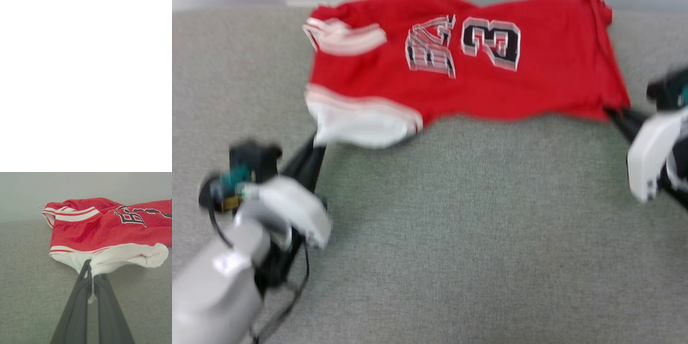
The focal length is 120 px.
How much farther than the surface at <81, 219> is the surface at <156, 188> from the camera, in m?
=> 0.221
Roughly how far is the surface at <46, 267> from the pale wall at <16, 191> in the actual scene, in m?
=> 0.374
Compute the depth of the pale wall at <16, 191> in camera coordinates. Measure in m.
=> 0.411
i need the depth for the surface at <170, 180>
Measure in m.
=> 0.429
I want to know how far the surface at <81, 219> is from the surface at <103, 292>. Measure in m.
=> 0.186
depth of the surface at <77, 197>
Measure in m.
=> 0.449
